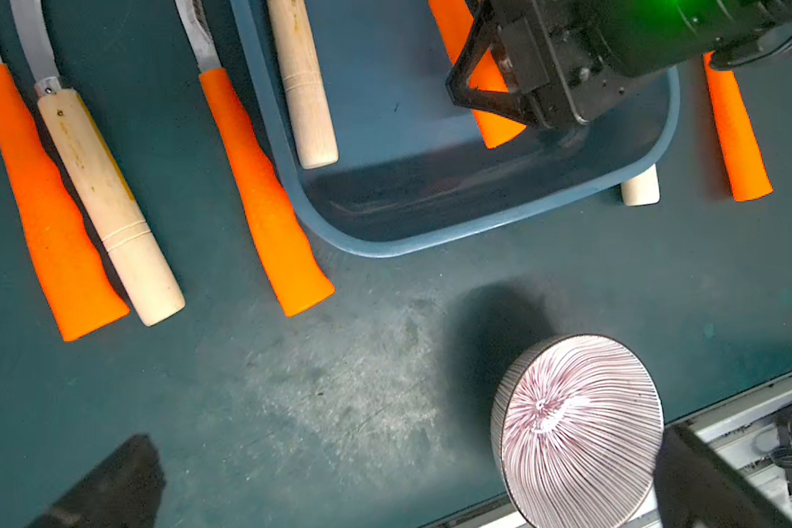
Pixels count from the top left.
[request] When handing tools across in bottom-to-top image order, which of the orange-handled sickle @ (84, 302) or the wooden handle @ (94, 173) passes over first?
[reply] The orange-handled sickle
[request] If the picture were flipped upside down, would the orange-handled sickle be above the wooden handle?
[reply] Yes
